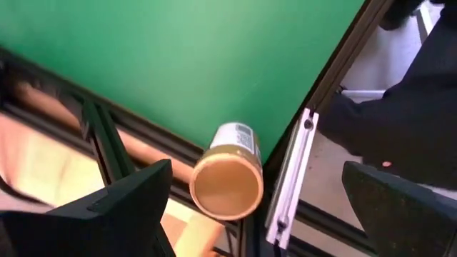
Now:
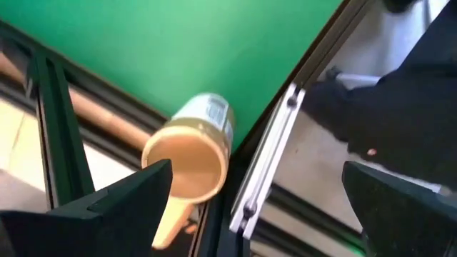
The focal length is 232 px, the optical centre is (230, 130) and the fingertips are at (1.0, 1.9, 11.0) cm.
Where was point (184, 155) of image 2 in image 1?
[226, 178]
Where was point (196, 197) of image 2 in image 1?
[237, 213]
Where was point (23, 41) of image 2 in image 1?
[75, 91]
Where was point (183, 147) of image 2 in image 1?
[225, 172]
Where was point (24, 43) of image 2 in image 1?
[76, 93]
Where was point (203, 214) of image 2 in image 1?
[242, 229]
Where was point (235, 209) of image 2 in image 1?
[270, 222]
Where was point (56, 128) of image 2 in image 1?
[117, 165]
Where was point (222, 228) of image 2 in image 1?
[260, 240]
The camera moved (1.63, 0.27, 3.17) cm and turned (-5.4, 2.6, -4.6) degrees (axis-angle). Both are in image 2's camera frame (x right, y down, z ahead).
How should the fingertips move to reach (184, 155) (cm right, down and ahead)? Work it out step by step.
Same point in image 1: (226, 178)
Lens distortion: small
Corrected for the turn = (226, 178) rotated by (5.4, -2.6, 4.6) degrees = (213, 155)
Parallax in x = 213 - 184 = 29 px
Pixels from centre = 213 - 230 = -17 px
Depth = (focal length · move right - pixels from centre · move ahead) / parallax = (232 · 1.63 - (-17) · 3.17) / 29 = (378.16 - (-53.89)) / 29 = 432.05 / 29 = 14.9 cm
Right of the camera = (x - centre x) · depth / focal length = (184 - 230) · 14.9 / 232 = -3.0 cm
Down from the camera = (y - centre y) · depth / focal length = (155 - 130) · 14.9 / 232 = 1.6 cm
From the fingertips = (right, down, depth) - fingertips = (-3.0, 1.6, 14.9) - (1.0, 1.9, 11.0) = (-4.0, -0.3, 3.9) cm
Would the fingertips close on that exact spot? no
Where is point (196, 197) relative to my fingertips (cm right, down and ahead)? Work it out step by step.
Same point in image 1: (237, 213)
Lens distortion: small
Corrected for the turn = (237, 213) rotated by (5.4, -2.6, 4.6) degrees = (221, 189)
Parallax in x = 221 - 196 = 25 px
Pixels from centre = 221 - 230 = -9 px
Depth = (focal length · move right - pixels from centre · move ahead) / parallax = (232 · 1.63 - (-9) · 3.17) / 25 = (378.16 - (-28.53)) / 25 = 406.69 / 25 = 16.3 cm
Right of the camera = (x - centre x) · depth / focal length = (196 - 230) · 16.3 / 232 = -2.4 cm
Down from the camera = (y - centre y) · depth / focal length = (197 - 130) · 16.3 / 232 = 4.7 cm
From the fingertips = (right, down, depth) - fingertips = (-2.4, 4.7, 16.3) - (1.0, 1.9, 11.0) = (-3.4, 2.8, 5.3) cm
Would the fingertips close on that exact spot? no
